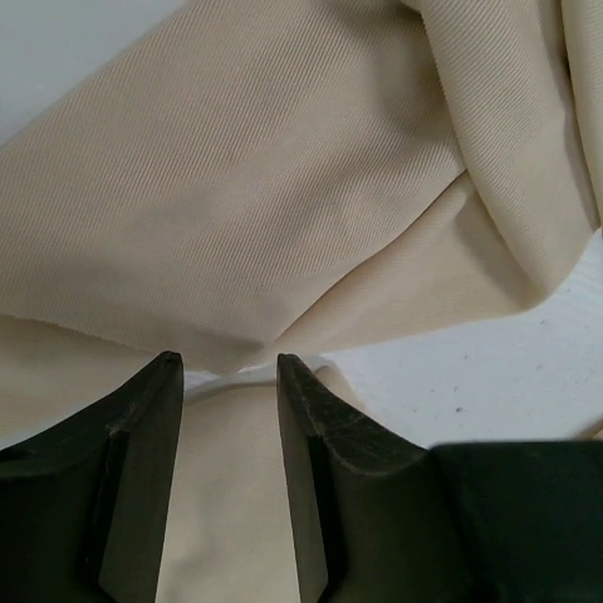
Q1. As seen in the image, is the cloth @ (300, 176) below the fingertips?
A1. no

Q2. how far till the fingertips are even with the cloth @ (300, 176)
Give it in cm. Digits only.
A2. 3.9

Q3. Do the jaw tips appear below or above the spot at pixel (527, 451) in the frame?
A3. above

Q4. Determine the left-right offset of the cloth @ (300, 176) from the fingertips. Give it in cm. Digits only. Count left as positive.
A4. -2.2

